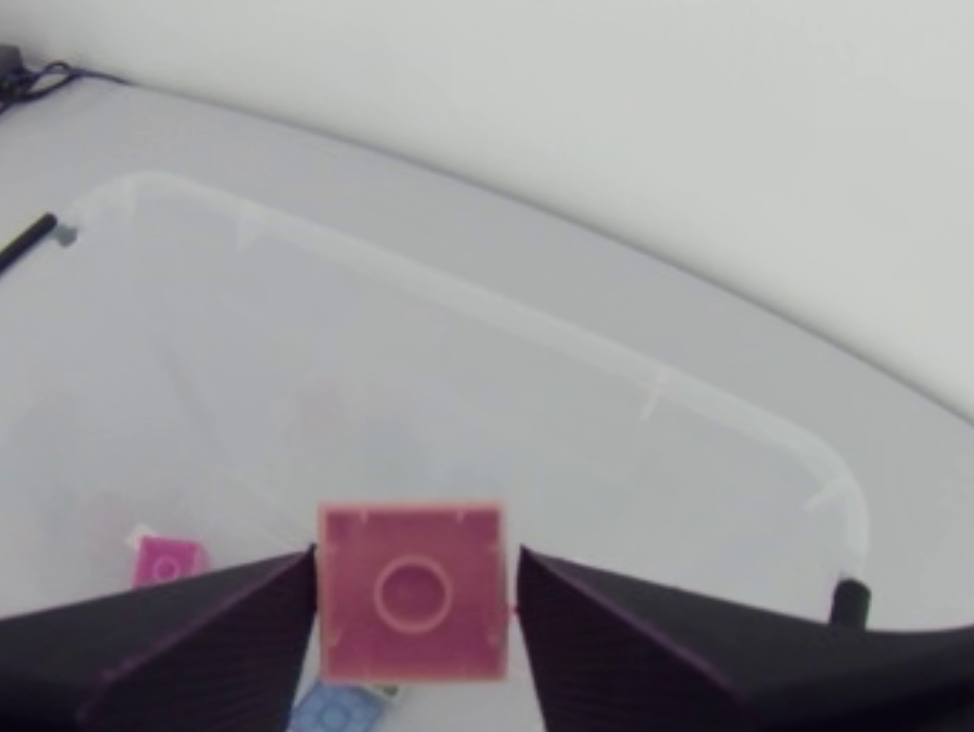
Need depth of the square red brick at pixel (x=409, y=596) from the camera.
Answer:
12.2 cm
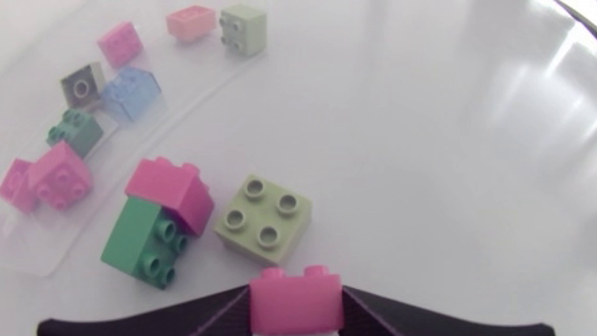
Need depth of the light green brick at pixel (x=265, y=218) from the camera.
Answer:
12.3 cm
